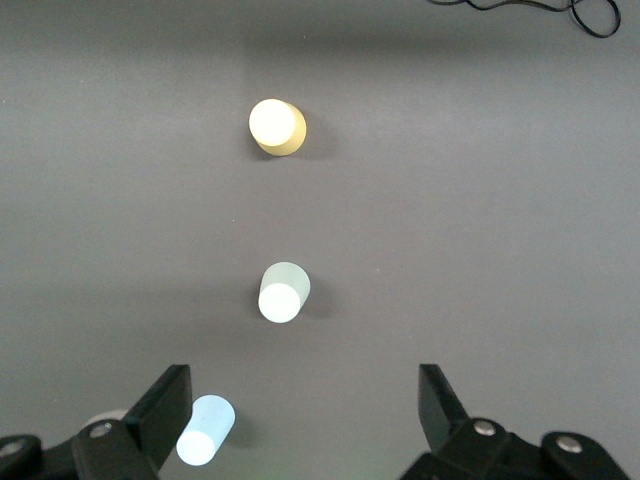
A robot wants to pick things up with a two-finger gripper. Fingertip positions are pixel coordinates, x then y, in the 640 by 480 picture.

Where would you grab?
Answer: [[257, 151], [297, 103]]

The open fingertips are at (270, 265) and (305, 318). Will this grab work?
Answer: Yes

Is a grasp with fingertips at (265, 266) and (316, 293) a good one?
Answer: No

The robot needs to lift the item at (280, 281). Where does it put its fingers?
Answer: [[255, 284], [308, 303]]

